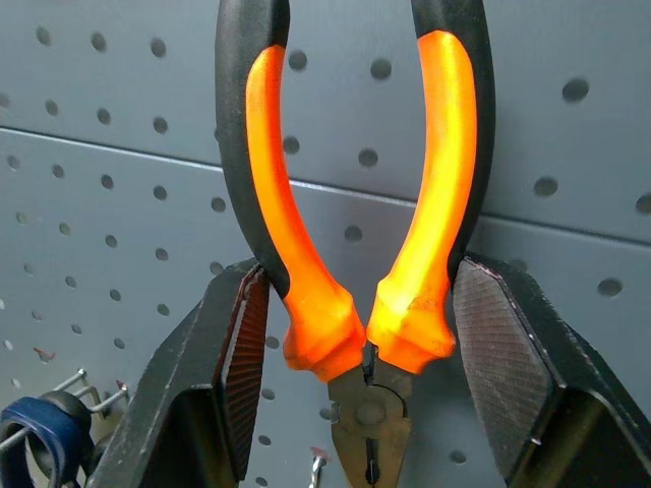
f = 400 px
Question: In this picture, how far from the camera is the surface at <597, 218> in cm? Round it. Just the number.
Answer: 12

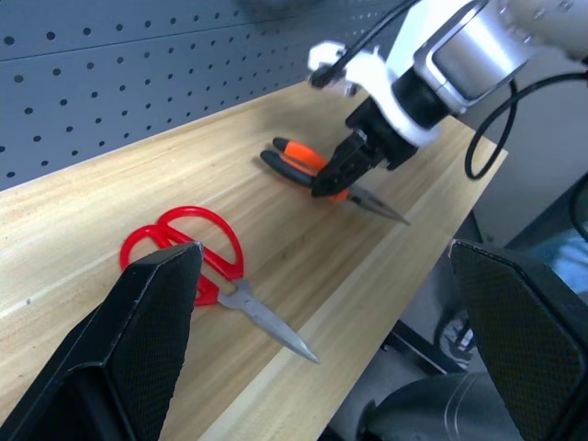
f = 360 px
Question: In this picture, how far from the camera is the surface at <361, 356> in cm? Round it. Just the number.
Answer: 27

